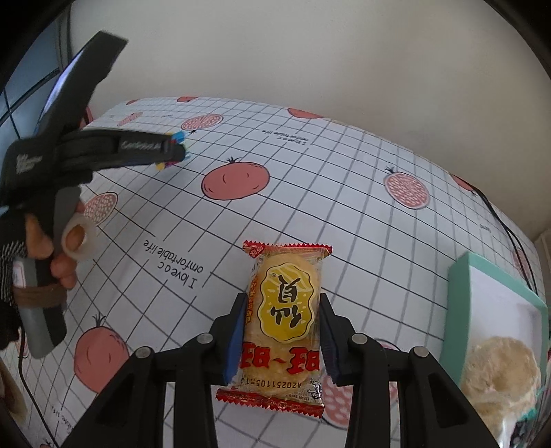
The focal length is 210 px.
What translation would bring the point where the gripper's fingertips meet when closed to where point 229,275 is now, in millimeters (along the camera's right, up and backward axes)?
(-38, 12, -24)

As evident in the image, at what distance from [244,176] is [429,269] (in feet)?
0.677

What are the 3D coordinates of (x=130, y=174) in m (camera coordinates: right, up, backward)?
(-0.201, 0.092, -0.222)

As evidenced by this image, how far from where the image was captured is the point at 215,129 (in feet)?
0.908

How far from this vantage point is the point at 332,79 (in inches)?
12.00

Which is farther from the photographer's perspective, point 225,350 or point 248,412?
point 248,412

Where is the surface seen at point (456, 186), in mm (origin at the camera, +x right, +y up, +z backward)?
(275, 87, -234)

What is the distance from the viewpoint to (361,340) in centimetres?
7.3

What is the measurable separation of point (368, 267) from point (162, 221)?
0.616 feet

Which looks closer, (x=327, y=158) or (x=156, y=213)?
(x=156, y=213)

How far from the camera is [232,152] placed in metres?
0.239

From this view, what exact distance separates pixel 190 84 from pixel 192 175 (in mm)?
452

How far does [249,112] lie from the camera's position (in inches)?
12.28

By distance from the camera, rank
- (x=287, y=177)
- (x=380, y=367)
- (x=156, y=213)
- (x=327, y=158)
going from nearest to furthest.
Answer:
(x=380, y=367)
(x=156, y=213)
(x=287, y=177)
(x=327, y=158)

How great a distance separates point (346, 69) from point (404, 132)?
0.162m

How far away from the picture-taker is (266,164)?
22.6 centimetres

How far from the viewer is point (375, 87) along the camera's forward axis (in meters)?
0.279

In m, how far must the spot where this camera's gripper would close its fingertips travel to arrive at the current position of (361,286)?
0.065

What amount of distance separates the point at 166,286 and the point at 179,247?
3.6cm

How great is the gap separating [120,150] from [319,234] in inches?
6.23

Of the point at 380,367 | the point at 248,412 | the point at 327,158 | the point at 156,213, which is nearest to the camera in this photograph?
the point at 380,367

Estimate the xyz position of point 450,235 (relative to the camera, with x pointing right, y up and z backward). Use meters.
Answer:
(0.193, 0.009, -0.182)

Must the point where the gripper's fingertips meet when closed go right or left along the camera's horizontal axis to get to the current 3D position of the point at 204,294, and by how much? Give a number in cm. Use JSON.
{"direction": "left", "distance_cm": 5.6}

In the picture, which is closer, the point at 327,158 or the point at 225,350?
the point at 225,350

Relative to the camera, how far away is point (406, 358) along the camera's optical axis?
6.4 centimetres

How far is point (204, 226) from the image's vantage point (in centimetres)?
17.7

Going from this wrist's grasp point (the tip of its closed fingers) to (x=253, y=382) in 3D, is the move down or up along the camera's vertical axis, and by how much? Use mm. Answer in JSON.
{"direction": "down", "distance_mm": 29}
